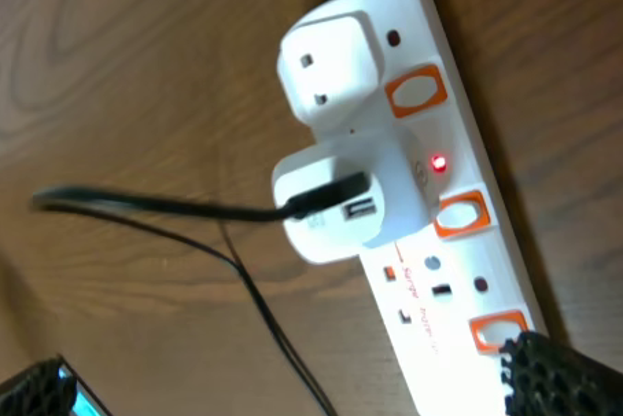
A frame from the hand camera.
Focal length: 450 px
Looking down the gripper's axis, how far ahead of the tips is the white adapter at (x=382, y=214)?
A) 0.9 in
B) 1.7 in
C) 3.3 in
D) 6.4 in
Answer: C
Straight-line distance, gripper fingertips to the white power strip?
A) 9.9 in
B) 5.1 in
C) 2.6 in
Answer: B
how much left or right till im lined up with the white adapter at (x=382, y=214)
A) 1.7 in to the right
B) 1.7 in to the left
Answer: A
